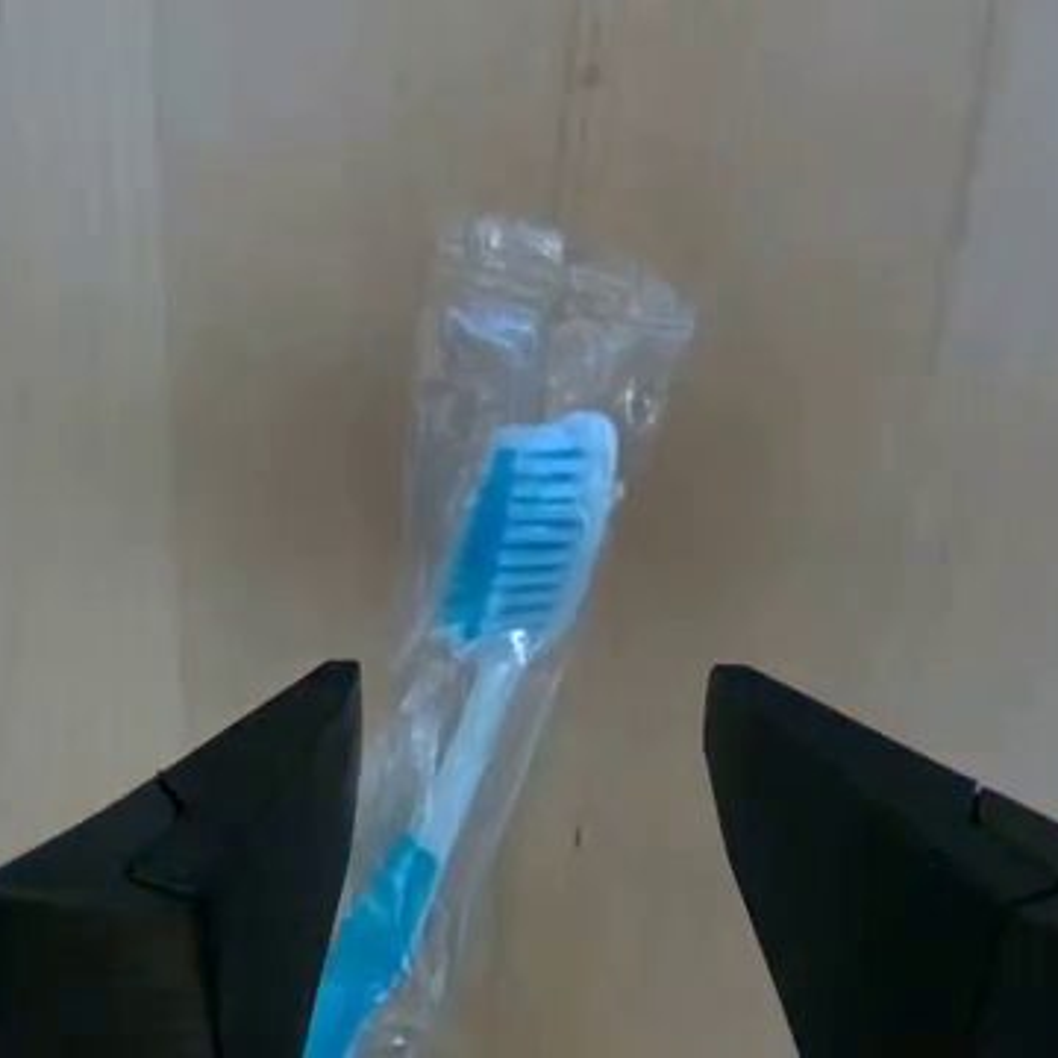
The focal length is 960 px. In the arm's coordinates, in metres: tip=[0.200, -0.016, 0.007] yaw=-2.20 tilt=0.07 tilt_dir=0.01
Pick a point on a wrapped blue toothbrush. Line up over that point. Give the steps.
Wrapped blue toothbrush: pixel (480, 733)
Going straight down, the gripper lands at: (526, 651)
Error right in the picture ≈ -0.006 m
Error up in the picture ≈ -0.013 m
Picture right, in the arm's axes = (cos(yaw), sin(yaw)) = (cos(-2.20), sin(-2.20)) = (-0.589, -0.808)
Picture up, in the arm's axes = (-sin(yaw), cos(yaw)) = (0.808, -0.589)
Move = error right · picture right + error up · picture up = -0.006 · (-0.589, -0.808) + (-0.013) · (0.808, -0.589) = (-0.007, 0.013) m
Target = tip + move = (0.200, -0.016) + (-0.007, 0.013) = (0.193, -0.003) m
Distance to move = √((-0.007)² + 0.013²) = 0.015 m
Lined up before the move (within 0.02 m)? 0.015 < 0.02, so yes
